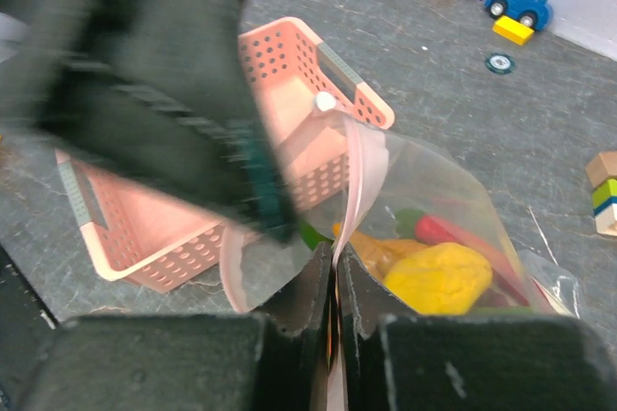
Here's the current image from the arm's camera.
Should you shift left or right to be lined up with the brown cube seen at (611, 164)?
right
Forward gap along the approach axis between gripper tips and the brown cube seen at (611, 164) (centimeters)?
approx. 20.3 centimeters
